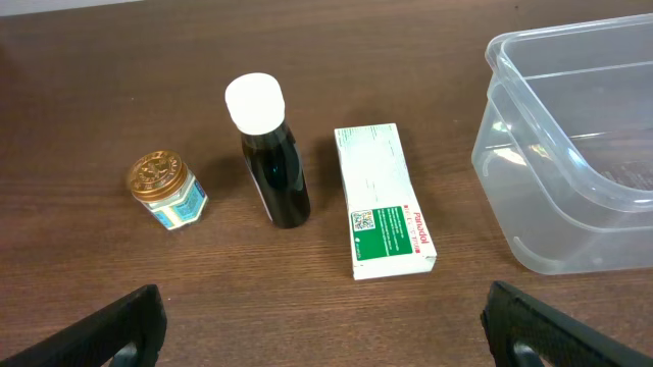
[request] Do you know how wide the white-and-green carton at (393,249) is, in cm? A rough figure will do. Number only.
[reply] 5
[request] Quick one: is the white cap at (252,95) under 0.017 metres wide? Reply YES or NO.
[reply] NO
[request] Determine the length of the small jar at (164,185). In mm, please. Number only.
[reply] 59
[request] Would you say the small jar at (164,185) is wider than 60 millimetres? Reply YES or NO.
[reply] NO
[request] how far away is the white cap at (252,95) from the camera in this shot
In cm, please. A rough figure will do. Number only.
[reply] 17
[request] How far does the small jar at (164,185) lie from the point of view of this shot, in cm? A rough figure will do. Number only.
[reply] 22
